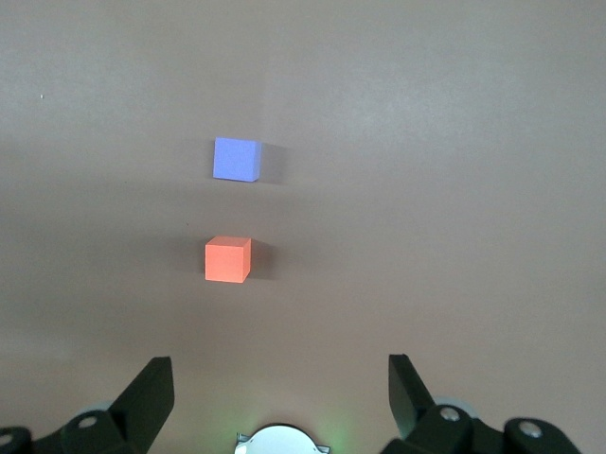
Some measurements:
Q1. What left-right and up-down translation of the end effector aligns it with the blue block seen at (237, 156), leaving depth alone in meters? Format: JSON Positive means right and up.
A1. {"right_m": -0.087, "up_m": 0.122}

Q2. whats the distance gripper tips -> the orange block seen at (228, 253)
Report lengths in meters. Format: JSON
A2. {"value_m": 0.437}

Q3. What's the remaining forward stroke to the blue block seen at (237, 156) in meters? Format: JSON
A3. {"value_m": 0.403}

